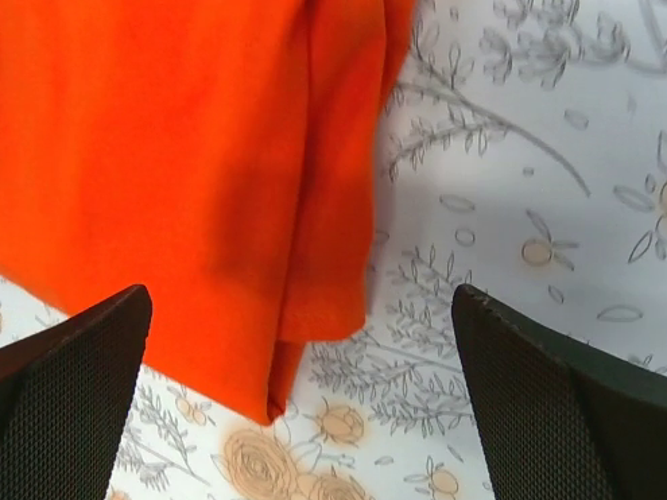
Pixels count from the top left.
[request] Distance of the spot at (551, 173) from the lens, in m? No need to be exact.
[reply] It's roughly 0.16 m from the lens.
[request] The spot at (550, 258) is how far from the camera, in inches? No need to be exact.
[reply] Looks like 7 in.
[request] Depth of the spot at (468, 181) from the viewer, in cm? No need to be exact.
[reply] The spot at (468, 181) sits about 17 cm away.
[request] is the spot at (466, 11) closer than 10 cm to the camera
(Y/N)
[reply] N
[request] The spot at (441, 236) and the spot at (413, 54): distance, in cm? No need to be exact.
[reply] Close to 6 cm.
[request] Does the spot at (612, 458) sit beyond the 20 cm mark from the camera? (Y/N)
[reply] N
